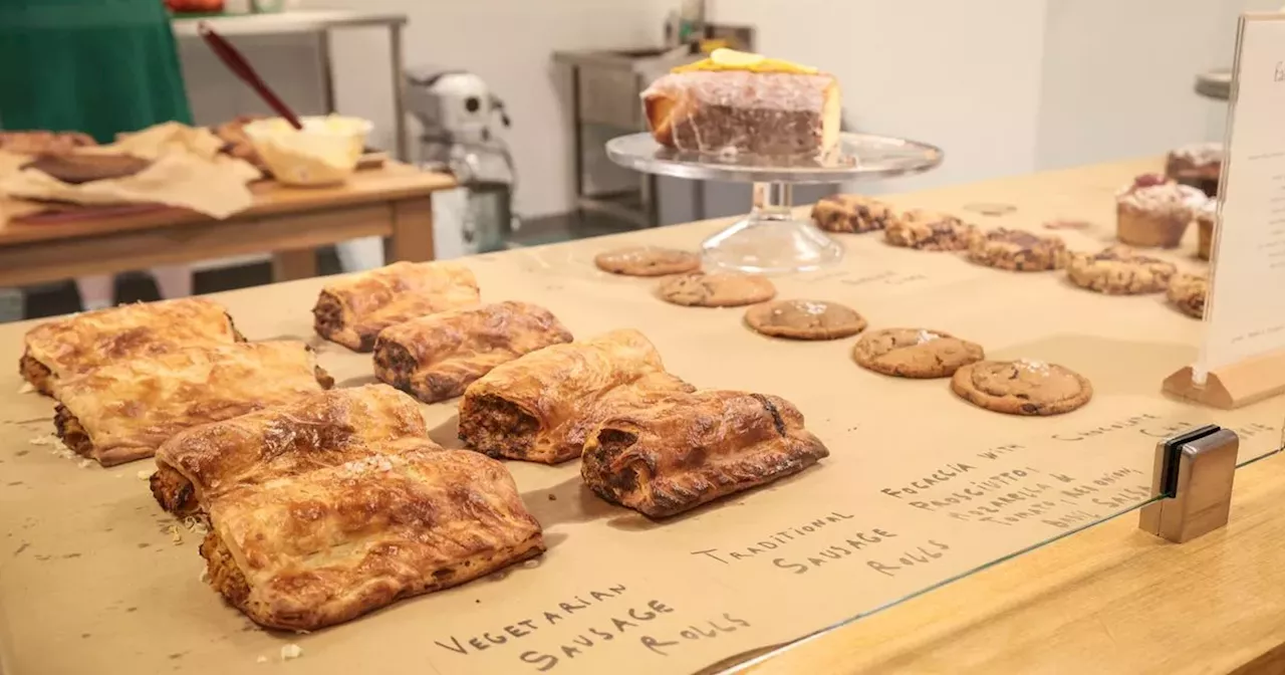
<question>Tell me the distance from the camera to the baked cookie at (1022, 387). Measure in m.</question>
<answer>1.089 meters</answer>
<question>What's the spatial distance between the glass cake stand at (774, 194) and the baked cookie at (1022, 387), in m?</question>
<answer>0.434 meters</answer>
<question>By what amount is the glass cake stand at (774, 194) deeper than the spot at (1271, 496), in m?</question>
<answer>0.454 meters</answer>
<question>Is the golden brown pastry at (365, 533) or is the spot at (1219, 336) the farther one from the camera?</question>
<answer>The spot at (1219, 336)</answer>
<question>How far is the spot at (393, 498) from me, looking through this camera, in m?</question>
<answer>0.907 meters</answer>
<question>Between the spot at (1219, 336) and the golden brown pastry at (365, 533), how far is it, in m?</question>
<answer>0.511 meters</answer>
<question>Say whether the spot at (59, 580) is located less than 0.6 meters from the camera that shot this.</question>
<answer>No</answer>
